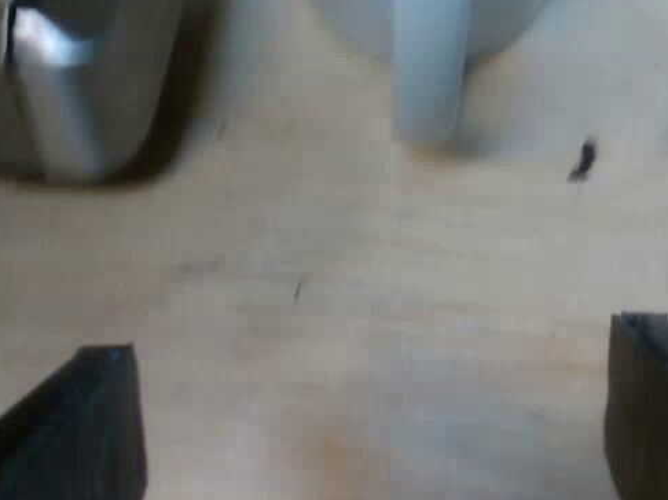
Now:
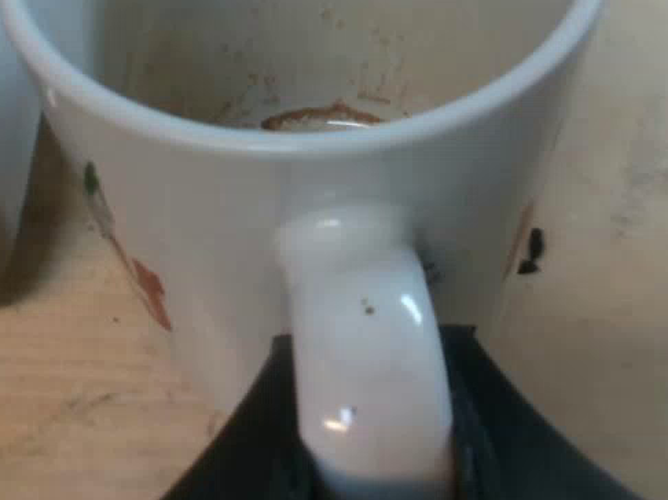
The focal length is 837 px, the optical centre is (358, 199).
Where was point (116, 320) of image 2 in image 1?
[226, 200]
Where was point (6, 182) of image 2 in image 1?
[147, 74]
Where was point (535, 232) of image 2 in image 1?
[587, 146]
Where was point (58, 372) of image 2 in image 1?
[179, 237]
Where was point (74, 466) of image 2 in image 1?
[187, 306]
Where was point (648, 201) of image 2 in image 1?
out of view
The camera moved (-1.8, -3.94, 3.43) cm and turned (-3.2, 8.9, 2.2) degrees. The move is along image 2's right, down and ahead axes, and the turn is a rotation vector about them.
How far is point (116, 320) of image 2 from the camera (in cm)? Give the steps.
Same point in image 1: (226, 200)
Lens distortion: small
Without the rotation = (226, 200) rotated by (3.2, -8.9, -2.2) degrees = (87, 160)
Disparity in y = 160 − 320 = -160 px
Pixels from centre = 160 − 199 = -39 px
Depth = (focal length × move down − pixels from centre × move ahead) ÷ disparity = (837 × (-3.94) − (-39) × 3.43) ÷ (-160) = (-3297.78 − (-133.77)) ÷ (-160) = -3164.01 ÷ (-160) = 19.8 cm
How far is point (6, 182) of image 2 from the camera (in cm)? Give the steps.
Same point in image 1: (147, 74)
Lens distortion: small
Without the rotation = (147, 74) rotated by (3.2, -8.9, -2.2) degrees = (-7, 29)
Disparity in y = 29 − 182 = -153 px
Pixels from centre = 29 − 199 = -170 px
Depth = (focal length × move down − pixels from centre × move ahead) ÷ disparity = (837 × (-3.94) − (-170) × 3.43) ÷ (-153) = (-3297.78 − (-583.1)) ÷ (-153) = -2714.68 ÷ (-153) = 17.7 cm
